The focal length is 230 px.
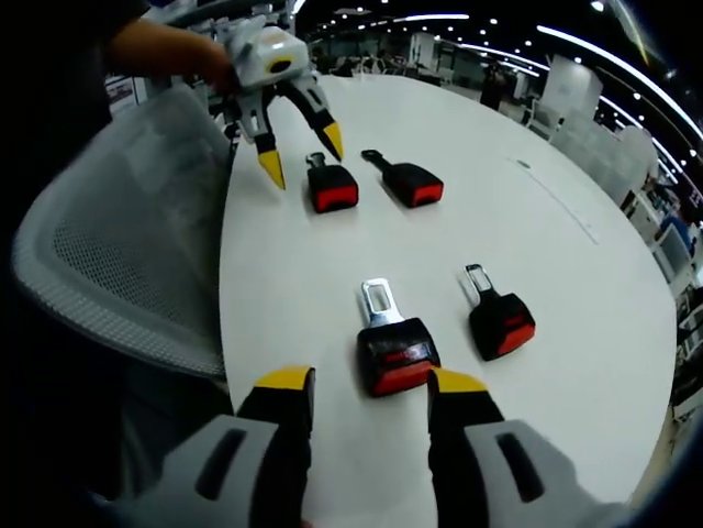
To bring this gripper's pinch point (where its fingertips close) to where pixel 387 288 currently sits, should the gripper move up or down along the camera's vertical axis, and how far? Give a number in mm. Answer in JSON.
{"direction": "up", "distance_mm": 45}

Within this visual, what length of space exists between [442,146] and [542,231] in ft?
0.833

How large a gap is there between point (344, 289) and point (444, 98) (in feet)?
3.662

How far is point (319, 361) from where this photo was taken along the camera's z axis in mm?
158

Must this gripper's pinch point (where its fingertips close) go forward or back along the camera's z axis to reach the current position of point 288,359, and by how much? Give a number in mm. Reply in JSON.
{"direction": "forward", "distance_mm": 32}

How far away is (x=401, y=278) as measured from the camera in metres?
0.205

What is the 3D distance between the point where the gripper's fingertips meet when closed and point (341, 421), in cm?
4.5

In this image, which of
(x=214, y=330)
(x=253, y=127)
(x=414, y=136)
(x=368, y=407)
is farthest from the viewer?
(x=414, y=136)

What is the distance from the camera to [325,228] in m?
0.238

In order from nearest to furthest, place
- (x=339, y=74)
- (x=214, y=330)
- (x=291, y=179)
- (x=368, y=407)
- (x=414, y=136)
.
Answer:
(x=368, y=407), (x=214, y=330), (x=291, y=179), (x=414, y=136), (x=339, y=74)

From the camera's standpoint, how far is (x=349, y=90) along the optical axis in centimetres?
74.0

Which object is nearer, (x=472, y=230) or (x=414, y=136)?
(x=472, y=230)

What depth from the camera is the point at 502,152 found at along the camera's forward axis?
17.50 inches

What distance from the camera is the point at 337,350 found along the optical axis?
16.4 cm

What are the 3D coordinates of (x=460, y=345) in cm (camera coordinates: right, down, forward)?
(8.3, 6.2, 16.9)

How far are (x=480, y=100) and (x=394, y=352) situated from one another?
548.4 centimetres

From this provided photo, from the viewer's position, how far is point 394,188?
27.3 centimetres

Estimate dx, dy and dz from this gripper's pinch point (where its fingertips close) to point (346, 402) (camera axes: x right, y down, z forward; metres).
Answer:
(-0.012, 0.030, 0.016)

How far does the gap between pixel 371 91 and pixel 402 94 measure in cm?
13.1

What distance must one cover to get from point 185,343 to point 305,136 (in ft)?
1.340

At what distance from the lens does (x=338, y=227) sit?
0.788 feet

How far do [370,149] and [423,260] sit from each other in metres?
0.248

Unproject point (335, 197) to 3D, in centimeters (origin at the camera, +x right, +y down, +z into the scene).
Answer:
(-2.4, -7.6, 23.8)

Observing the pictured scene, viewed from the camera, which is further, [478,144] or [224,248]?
[478,144]

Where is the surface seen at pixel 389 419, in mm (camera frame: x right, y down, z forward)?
(21, 103, 135)

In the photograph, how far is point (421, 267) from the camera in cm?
21.4

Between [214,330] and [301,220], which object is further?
[301,220]
